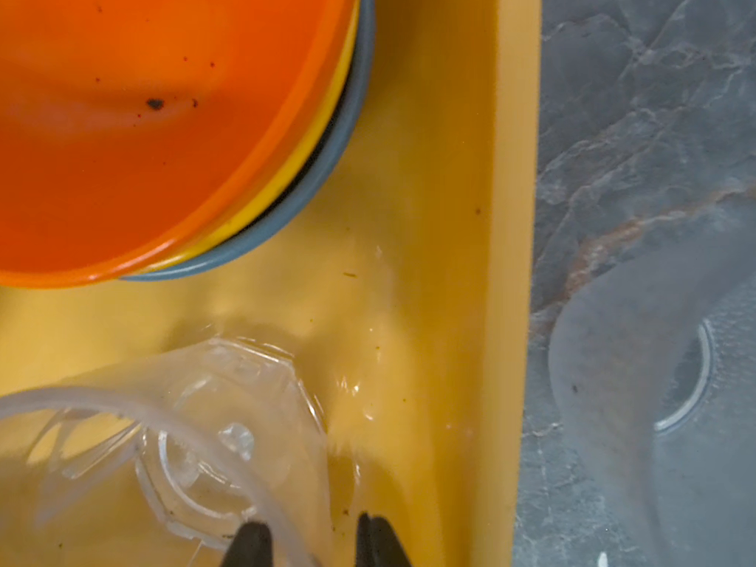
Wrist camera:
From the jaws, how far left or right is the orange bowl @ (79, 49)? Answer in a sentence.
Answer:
The off-center distance of the orange bowl @ (79, 49) from the gripper centerline is 2.1 inches to the left.
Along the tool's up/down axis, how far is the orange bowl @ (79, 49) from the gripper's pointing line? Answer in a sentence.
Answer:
In the end effector frame, the vertical misalignment between the approach axis and the orange bowl @ (79, 49) is 3.0 inches up.
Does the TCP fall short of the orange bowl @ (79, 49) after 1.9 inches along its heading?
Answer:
Yes.
